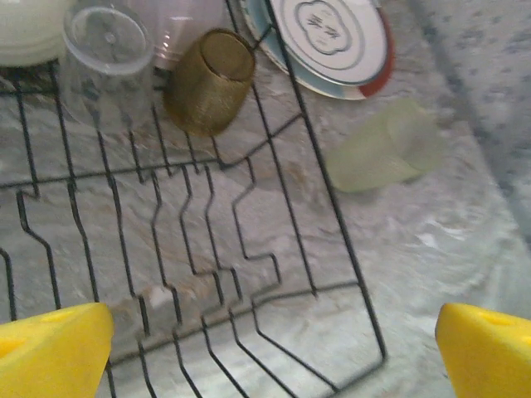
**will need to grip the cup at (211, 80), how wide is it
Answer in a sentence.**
From the image, the width of the cup at (211, 80) is estimated at 0.062 m.

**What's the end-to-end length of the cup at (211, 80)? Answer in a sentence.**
The real-world length of the cup at (211, 80) comes to approximately 0.096 m.

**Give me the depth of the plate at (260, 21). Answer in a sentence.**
The range from the camera to the plate at (260, 21) is 0.396 m.

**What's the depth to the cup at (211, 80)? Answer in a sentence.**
Relative to the camera, the cup at (211, 80) sits at a depth of 0.254 m.

